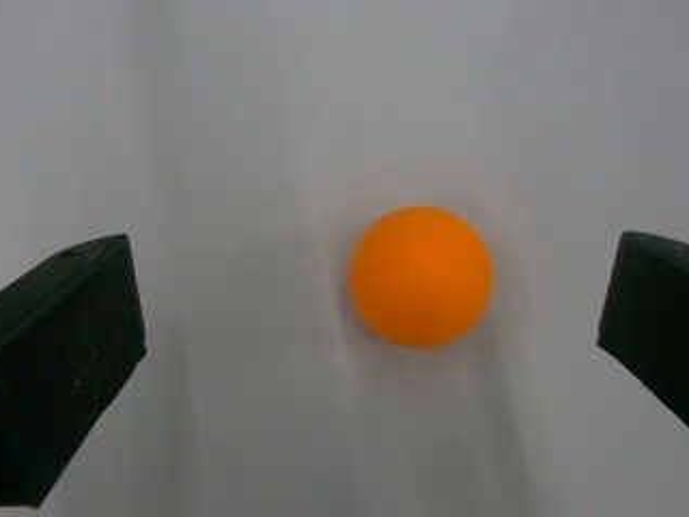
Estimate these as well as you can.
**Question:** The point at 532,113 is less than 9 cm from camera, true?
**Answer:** No.

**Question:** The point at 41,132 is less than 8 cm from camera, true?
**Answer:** No.

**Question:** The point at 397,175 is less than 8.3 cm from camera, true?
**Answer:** No.

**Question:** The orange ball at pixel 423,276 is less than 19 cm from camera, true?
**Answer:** Yes.

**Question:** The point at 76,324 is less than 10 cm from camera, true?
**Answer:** Yes.

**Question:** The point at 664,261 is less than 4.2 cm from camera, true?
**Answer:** No.

